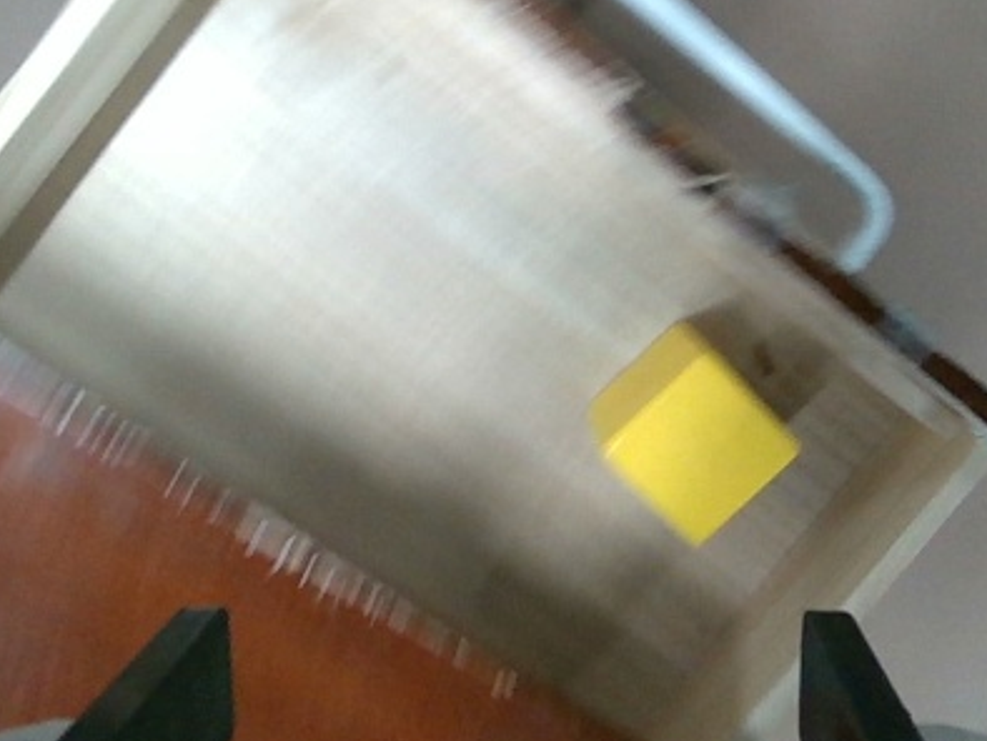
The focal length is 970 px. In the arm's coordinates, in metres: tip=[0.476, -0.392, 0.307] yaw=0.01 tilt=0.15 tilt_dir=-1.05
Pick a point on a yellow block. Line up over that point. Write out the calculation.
Yellow block: pixel (685, 431)
Where the gripper would land: (510, 334)
Gap right in the image ≈ 0.056 m
Gap up in the image ≈ -0.026 m
Image right, in the arm's axes = (cos(yaw), sin(yaw)) = (cos(0.01), sin(0.01)) = (1.000, 0.010)
Image up, in the arm's axes = (-sin(yaw), cos(yaw)) = (-0.010, 1.000)
Move = gap right * image right + gap up * image up = 0.056 * (1.000, 0.010) + (-0.026) * (-0.010, 1.000) = (0.056, -0.025) m
New position = tip + move = (0.476, -0.392) + (0.056, -0.025) = (0.532, -0.417) m
Distance to move = sqrt(0.056^2 + (-0.025)^2) = 0.061 m
Lined up already (within 0.02 m)? 0.061 >= 0.02, so no
